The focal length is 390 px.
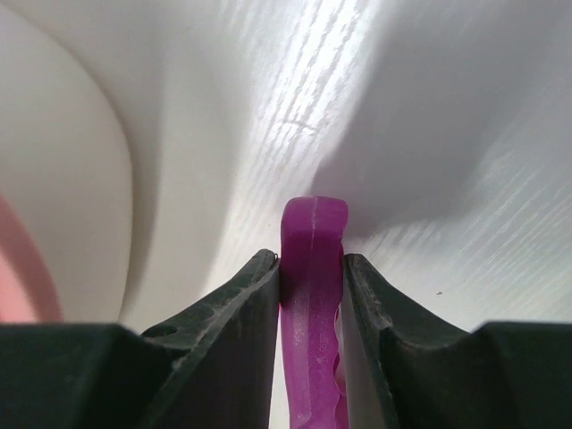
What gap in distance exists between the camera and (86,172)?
13.4cm

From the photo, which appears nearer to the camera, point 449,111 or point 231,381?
point 231,381

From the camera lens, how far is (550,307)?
0.144 metres

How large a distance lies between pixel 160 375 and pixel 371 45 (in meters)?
0.105

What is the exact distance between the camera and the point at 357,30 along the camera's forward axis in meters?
0.114

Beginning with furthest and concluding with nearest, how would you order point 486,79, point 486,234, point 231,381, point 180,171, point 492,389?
point 180,171 → point 486,234 → point 486,79 → point 231,381 → point 492,389

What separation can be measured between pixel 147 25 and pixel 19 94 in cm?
4.7

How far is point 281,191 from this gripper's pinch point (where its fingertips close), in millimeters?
30

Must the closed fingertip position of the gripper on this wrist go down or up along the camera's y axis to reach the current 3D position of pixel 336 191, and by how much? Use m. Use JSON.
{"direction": "up", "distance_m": 0.026}

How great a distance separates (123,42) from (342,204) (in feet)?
0.322

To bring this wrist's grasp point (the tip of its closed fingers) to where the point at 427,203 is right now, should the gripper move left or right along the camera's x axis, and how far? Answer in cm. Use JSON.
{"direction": "right", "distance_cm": 4.2}

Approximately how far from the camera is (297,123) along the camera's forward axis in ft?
0.451

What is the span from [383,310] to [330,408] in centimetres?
8.5

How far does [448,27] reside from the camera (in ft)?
0.345

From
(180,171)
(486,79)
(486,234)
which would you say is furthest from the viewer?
(180,171)

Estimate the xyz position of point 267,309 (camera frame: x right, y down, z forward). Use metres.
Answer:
(-0.006, 0.031, 0.125)

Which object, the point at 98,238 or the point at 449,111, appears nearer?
the point at 449,111

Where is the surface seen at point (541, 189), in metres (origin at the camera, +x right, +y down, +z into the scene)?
(0.085, -0.008, 0.120)

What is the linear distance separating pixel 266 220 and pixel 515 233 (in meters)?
0.097

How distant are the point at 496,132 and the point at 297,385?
116mm

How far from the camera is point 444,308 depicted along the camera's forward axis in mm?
162

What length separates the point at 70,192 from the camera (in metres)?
0.125

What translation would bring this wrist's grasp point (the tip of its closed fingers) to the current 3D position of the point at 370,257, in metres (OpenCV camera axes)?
(0.026, 0.001, 0.011)

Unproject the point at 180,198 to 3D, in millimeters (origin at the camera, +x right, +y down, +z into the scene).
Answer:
(-46, -7, 176)

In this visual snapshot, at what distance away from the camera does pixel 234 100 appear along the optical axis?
141mm

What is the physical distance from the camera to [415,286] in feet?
0.527
